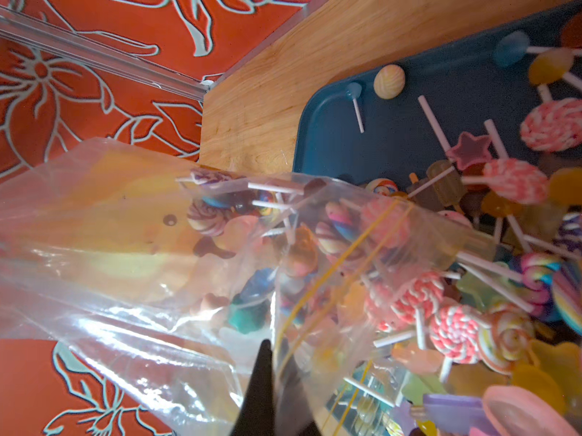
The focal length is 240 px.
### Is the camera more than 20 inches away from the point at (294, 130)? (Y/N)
N

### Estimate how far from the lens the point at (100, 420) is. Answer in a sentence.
It's about 20.9 inches away.

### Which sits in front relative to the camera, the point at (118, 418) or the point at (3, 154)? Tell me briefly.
the point at (3, 154)

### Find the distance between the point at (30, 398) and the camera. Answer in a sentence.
The depth is 17.6 inches.

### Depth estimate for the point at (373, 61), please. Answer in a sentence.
It's about 8.3 inches away.

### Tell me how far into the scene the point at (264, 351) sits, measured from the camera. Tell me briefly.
Estimated at 3.4 inches.

